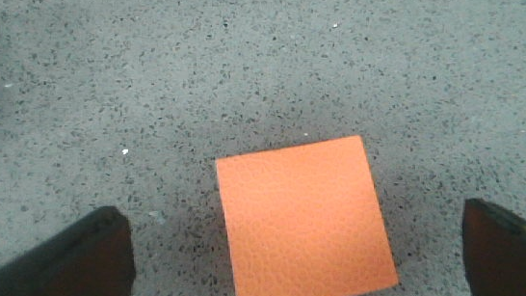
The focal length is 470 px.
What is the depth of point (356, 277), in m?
0.17
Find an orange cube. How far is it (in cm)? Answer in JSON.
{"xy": [307, 237], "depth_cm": 18.0}
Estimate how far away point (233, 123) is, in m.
0.26
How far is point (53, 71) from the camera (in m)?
0.26
